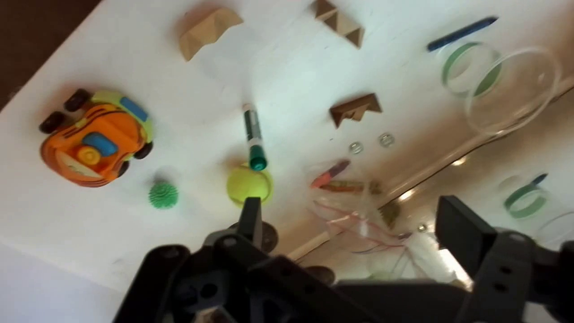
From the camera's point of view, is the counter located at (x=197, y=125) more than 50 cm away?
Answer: no
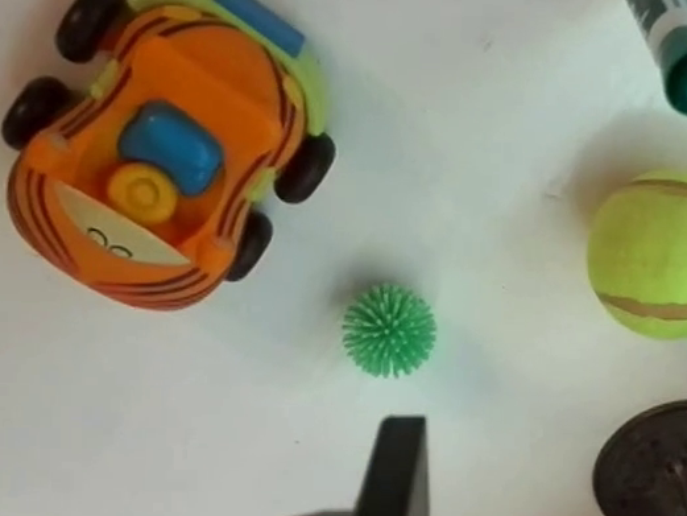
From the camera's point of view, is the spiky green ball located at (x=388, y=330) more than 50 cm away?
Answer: no
